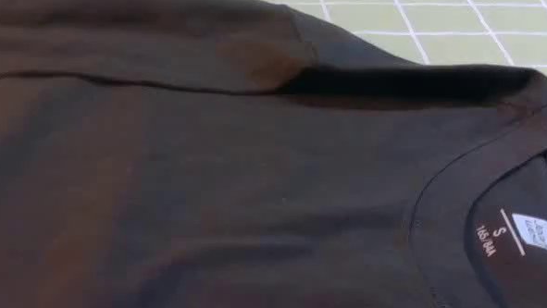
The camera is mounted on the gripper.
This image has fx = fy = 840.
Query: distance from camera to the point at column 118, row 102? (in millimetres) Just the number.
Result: 406
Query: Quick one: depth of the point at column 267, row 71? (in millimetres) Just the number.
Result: 429
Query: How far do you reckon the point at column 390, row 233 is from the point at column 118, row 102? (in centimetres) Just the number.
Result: 15.1
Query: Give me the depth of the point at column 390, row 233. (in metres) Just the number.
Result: 0.338
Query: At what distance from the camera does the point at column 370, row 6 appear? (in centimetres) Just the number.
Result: 51.8
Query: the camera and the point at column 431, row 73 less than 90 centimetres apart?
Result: Yes
